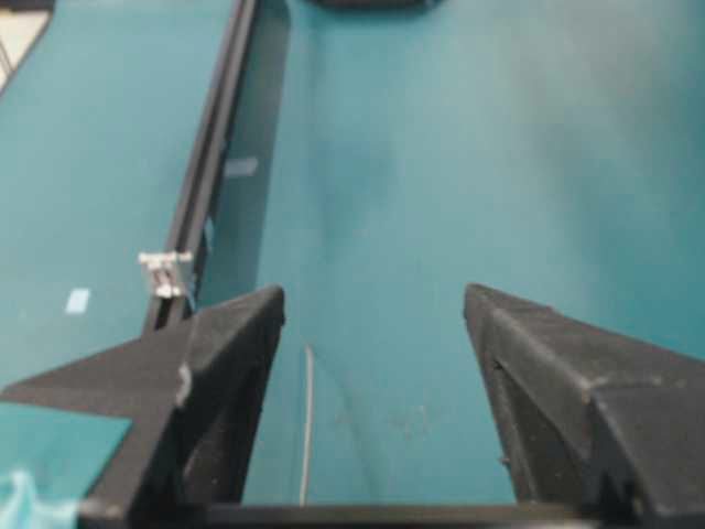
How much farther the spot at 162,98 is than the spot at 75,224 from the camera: 108 millimeters.
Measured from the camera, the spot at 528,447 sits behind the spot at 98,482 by 54 millimeters.
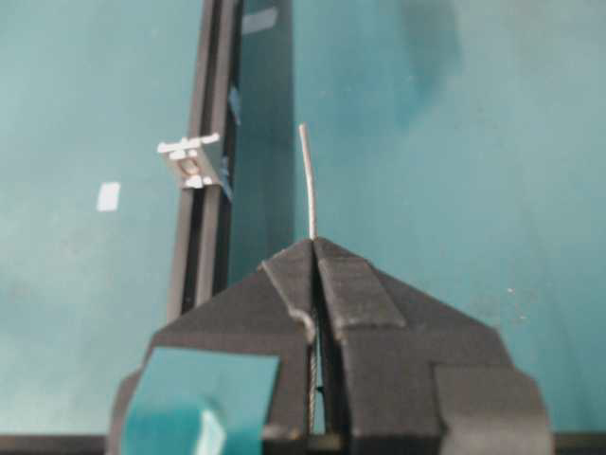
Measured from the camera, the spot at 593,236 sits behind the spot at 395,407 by 200 millimeters.
